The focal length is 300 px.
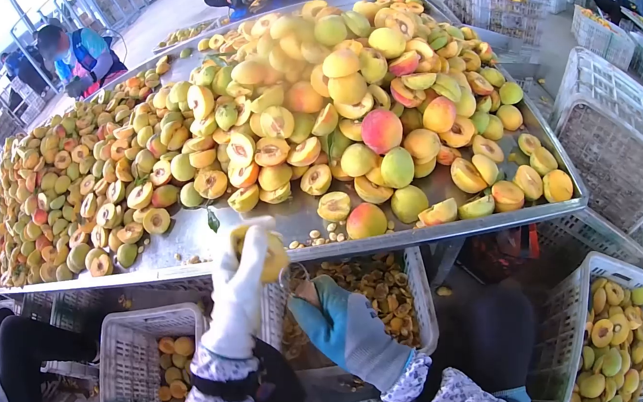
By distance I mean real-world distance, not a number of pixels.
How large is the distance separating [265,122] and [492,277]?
2.140 ft

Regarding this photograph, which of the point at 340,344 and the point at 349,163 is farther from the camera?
the point at 349,163

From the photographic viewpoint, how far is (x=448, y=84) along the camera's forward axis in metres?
0.45

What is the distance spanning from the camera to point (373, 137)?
0.45 m

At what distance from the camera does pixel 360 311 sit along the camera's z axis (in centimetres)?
31.2

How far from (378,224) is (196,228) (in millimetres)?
348

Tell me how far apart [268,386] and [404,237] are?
274 mm

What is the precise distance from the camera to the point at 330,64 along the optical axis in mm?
449

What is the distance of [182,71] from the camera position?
1131 millimetres

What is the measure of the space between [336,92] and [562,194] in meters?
0.43

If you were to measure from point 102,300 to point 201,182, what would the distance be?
0.92 meters

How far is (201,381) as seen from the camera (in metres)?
0.28

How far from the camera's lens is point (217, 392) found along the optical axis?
0.906 feet

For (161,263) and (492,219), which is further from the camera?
(161,263)

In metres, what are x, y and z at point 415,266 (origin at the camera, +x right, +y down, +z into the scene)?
(0.192, 0.130, 0.581)

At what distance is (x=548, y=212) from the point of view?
384 mm

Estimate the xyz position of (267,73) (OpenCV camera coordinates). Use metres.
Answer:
(-0.098, -0.245, 0.526)

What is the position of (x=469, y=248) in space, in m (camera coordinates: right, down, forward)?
(0.392, 0.115, 0.711)

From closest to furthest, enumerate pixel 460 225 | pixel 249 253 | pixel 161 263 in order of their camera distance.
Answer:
pixel 249 253 → pixel 460 225 → pixel 161 263

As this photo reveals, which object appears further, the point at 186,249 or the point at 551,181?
the point at 186,249

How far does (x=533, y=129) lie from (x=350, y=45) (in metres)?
0.41

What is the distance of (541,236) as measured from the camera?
0.73 metres

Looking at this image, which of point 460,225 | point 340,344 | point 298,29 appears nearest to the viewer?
point 340,344
